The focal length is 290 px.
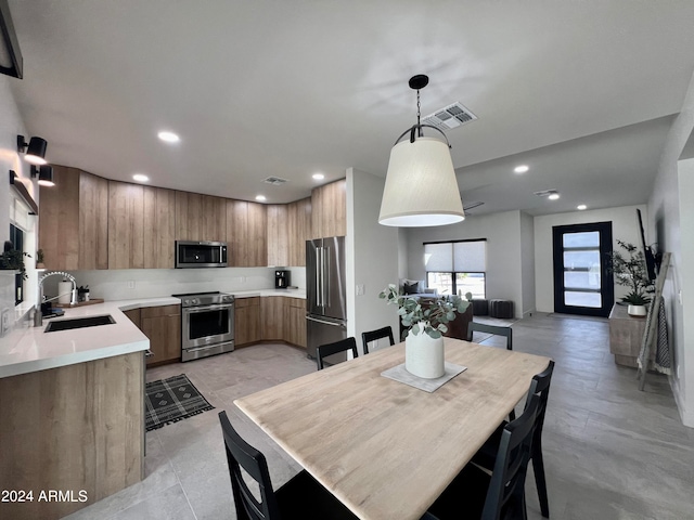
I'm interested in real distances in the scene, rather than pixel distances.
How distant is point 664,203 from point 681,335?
1.73 metres

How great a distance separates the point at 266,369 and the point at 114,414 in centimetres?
213

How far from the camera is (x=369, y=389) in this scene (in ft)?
4.89

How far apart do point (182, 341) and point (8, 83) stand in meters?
3.29

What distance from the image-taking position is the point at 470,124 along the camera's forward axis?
243cm

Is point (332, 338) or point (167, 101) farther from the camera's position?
point (332, 338)

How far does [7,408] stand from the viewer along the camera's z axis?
153 cm

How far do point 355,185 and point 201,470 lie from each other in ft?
9.97

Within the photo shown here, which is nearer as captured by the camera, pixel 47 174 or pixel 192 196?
pixel 47 174

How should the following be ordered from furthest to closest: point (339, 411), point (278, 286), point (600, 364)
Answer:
point (278, 286) → point (600, 364) → point (339, 411)

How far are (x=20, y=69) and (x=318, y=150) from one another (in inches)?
80.2

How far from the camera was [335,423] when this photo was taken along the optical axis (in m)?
1.18

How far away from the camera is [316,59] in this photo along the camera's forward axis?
166cm

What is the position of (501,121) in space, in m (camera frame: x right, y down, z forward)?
(1.26, -1.13, 2.39)

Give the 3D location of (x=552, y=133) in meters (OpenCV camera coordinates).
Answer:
(1.82, -1.12, 2.58)

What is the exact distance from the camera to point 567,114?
2256 millimetres

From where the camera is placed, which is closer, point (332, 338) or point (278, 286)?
point (332, 338)

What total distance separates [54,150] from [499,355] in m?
4.43

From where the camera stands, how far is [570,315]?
7.23m

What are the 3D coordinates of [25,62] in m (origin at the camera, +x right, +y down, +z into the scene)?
(-1.84, -1.13, 1.67)

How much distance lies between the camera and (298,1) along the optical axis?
1297mm

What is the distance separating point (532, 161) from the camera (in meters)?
3.69

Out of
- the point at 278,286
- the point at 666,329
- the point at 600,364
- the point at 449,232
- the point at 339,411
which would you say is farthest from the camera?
the point at 449,232
